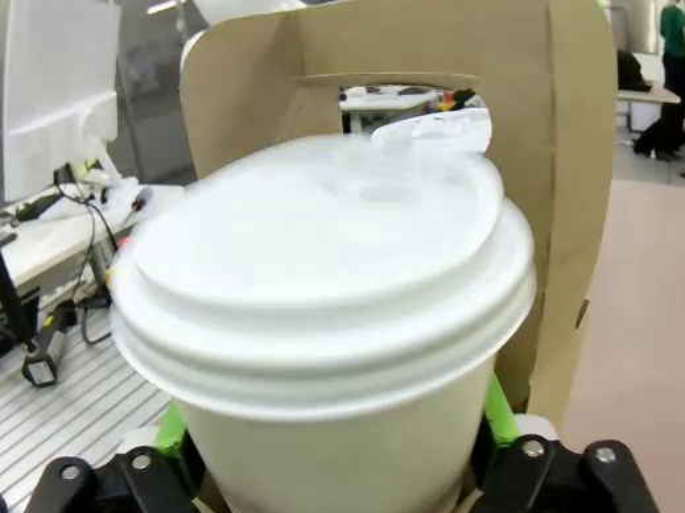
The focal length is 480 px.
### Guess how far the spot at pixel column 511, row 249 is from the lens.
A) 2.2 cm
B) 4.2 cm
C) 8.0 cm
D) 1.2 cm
C

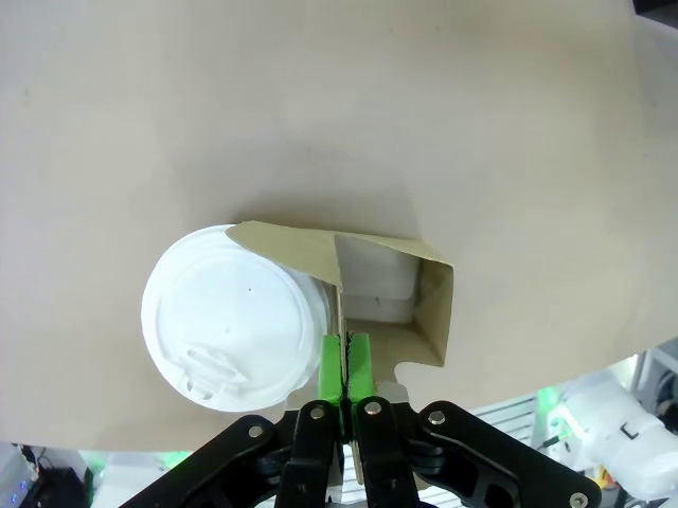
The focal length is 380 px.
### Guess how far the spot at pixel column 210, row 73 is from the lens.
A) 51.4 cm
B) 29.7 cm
B

